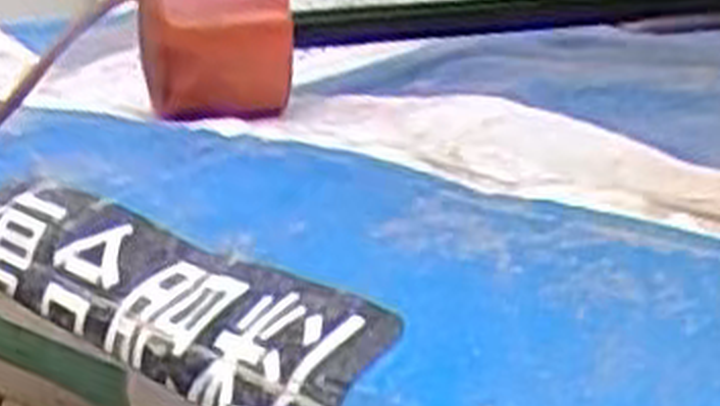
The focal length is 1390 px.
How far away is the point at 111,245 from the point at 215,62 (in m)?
0.078

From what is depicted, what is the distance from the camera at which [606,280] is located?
0.628 feet

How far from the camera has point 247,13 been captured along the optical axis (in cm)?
32.5

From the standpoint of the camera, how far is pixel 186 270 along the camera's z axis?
0.233 metres

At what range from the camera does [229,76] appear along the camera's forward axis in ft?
1.035

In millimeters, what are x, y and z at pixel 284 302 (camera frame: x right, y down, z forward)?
(-11, 15, 208)

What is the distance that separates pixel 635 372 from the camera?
171mm

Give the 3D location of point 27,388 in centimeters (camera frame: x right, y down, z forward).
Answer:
(-25.9, 14.5, 106.1)

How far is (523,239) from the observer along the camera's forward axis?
0.211 m

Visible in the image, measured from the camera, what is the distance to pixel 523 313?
188 millimetres

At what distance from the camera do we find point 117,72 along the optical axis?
0.417m

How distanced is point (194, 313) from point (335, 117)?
120mm

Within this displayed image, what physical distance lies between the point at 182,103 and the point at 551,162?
9.0 cm

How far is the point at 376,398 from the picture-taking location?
0.183 m

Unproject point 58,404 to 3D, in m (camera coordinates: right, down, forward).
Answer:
(-0.234, 0.157, 1.059)

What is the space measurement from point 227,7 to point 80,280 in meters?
0.103
